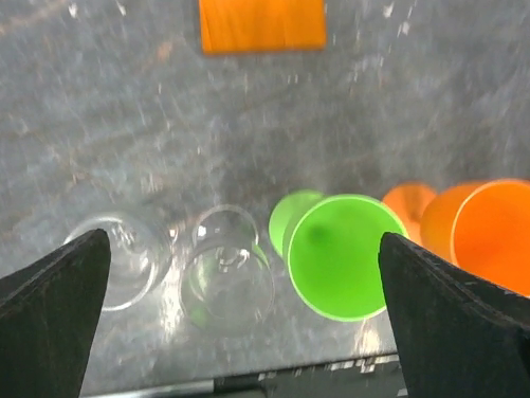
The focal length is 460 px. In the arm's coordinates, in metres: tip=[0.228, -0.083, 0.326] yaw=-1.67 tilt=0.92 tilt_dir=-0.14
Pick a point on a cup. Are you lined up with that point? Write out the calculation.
Cup: pixel (493, 225)
Spot straight below the gripper: (232, 217)
Error right in the picture ~ 0.209 m
Error up in the picture ~ -0.005 m
Picture right, in the arm's axes = (cos(yaw), sin(yaw)) = (cos(-1.67), sin(-1.67)) = (-0.099, -0.995)
Picture up, in the arm's axes = (-sin(yaw), cos(yaw)) = (0.995, -0.099)
Move = error right * picture right + error up * picture up = 0.209 * (-0.099, -0.995) + (-0.005) * (0.995, -0.099) = (-0.026, -0.207) m
Target = tip + move = (0.228, -0.083) + (-0.026, -0.207) = (0.202, -0.290) m
Distance to move = sqrt((-0.026)**2 + (-0.207)**2) = 0.209 m
Lined up (within 0.02 m)? 0.209 >= 0.02, so no
